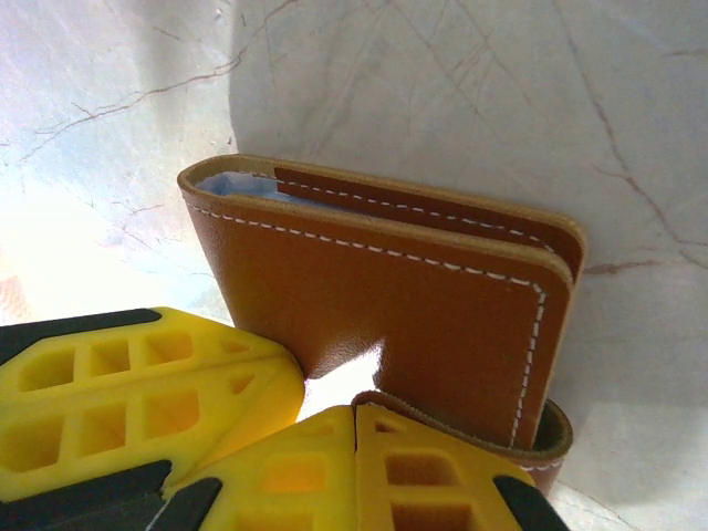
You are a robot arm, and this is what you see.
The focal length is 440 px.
Q: Need depth of pixel column 282, row 142 from the camera.
1: 0.028 meters
2: 0.016 meters
3: 0.086 meters
4: 0.049 meters
A: 3: 0.086 meters
Q: In three-dimensional space, how far apart are pixel column 528, row 398 and pixel column 426, row 240?
1: 0.033 meters
2: 0.061 meters
3: 0.111 meters
4: 0.018 meters
A: 1: 0.033 meters
Q: What's the depth to pixel column 528, row 398?
1: 0.072 meters
2: 0.136 meters
A: 1: 0.072 meters
Q: Report the depth value at pixel column 152, row 54.
1: 0.091 meters
2: 0.190 meters
3: 0.044 meters
A: 1: 0.091 meters
Q: Need to know if pixel column 133, row 301 is further from the camera than pixel column 468, row 367.
1: No
2: Yes
A: 2: Yes
Q: what is distance of pixel column 426, row 240 to the camera
1: 0.063 meters
2: 0.092 meters
A: 1: 0.063 meters
